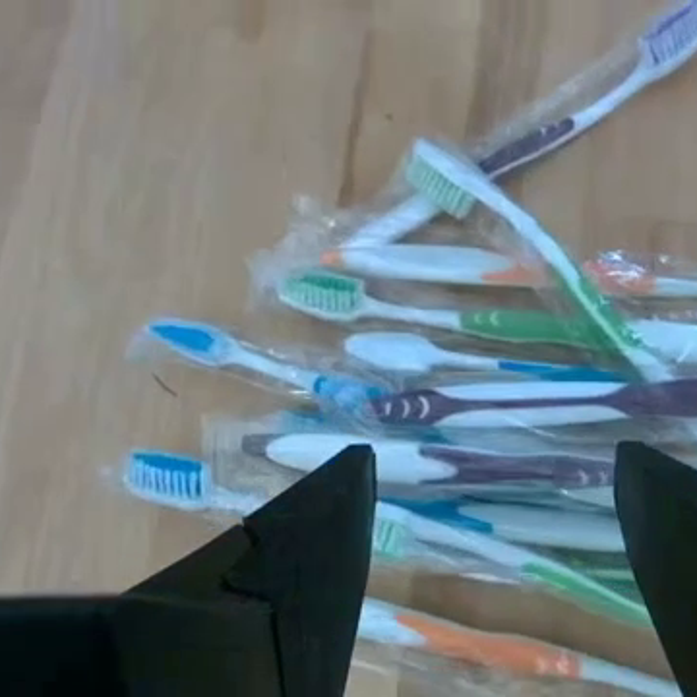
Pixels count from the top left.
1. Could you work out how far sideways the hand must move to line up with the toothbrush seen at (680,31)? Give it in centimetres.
About 8.2cm right, I think.
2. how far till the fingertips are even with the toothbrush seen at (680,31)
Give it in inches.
That'd be 6.5in.
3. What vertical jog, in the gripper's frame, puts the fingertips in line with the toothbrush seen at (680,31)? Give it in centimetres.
Go 9.0cm up.
